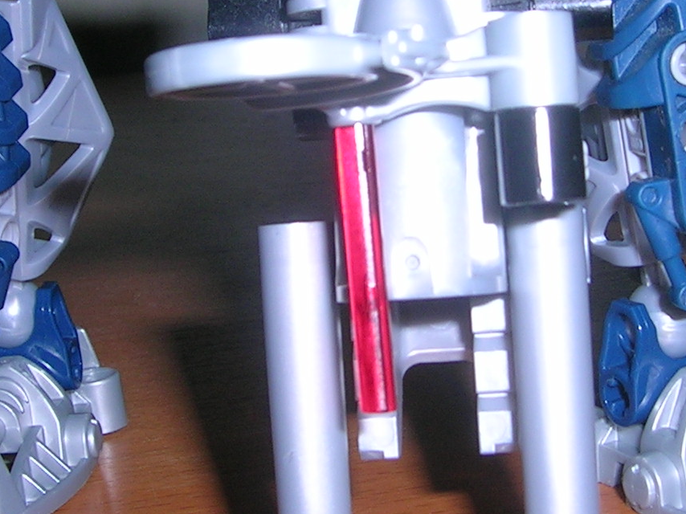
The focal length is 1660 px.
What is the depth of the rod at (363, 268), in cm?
14.6
